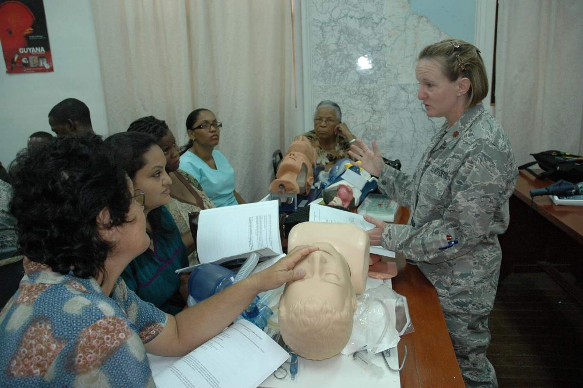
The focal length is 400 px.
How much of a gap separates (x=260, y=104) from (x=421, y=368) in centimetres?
342

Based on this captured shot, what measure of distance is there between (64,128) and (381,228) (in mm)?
2701

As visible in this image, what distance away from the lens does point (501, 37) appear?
3645 millimetres

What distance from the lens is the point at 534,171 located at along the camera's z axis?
3.35m

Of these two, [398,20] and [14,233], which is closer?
[14,233]

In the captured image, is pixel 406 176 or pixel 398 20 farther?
pixel 398 20

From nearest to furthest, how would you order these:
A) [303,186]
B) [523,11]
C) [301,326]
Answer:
[301,326], [303,186], [523,11]

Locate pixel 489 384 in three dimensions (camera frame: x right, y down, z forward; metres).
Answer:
(0.85, 0.81, 1.73)

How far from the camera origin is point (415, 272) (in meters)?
1.71

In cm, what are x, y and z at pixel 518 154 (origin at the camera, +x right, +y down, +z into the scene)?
(216, -38, 383)

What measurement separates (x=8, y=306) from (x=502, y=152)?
1.56 metres

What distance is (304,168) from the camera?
110 inches

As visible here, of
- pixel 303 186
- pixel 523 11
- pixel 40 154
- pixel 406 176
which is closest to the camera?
pixel 40 154

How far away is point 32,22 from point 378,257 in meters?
4.31

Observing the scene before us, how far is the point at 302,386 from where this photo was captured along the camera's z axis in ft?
3.51

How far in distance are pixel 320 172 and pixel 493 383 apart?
1.96 m

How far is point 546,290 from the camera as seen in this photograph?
10.8 ft

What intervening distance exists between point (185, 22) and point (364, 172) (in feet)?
8.35

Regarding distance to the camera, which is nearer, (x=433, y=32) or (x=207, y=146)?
(x=207, y=146)

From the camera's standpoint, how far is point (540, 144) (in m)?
3.77

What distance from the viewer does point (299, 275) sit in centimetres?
117

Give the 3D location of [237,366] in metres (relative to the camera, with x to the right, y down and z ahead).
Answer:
(-0.14, 0.46, 1.09)

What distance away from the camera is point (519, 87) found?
371 centimetres
